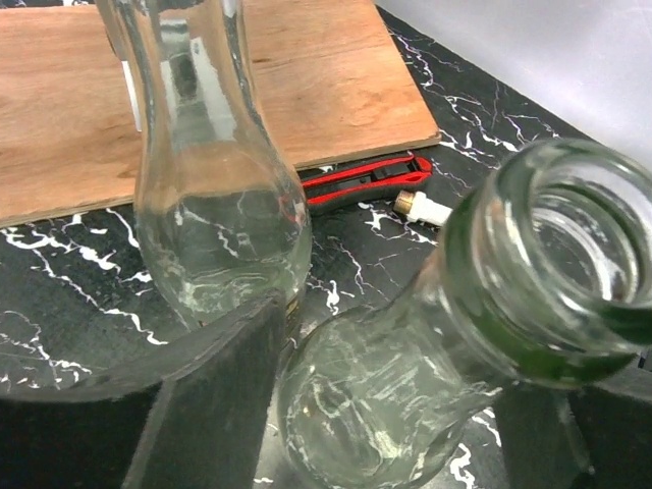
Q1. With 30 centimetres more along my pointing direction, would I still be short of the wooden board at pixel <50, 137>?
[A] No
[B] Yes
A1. [A] No

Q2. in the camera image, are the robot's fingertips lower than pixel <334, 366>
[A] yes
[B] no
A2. [B] no

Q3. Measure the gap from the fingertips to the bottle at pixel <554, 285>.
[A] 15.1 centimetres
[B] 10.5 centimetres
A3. [B] 10.5 centimetres

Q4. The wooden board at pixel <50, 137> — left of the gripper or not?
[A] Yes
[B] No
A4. [A] Yes

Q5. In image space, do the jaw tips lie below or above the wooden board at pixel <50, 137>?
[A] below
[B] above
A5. [A] below

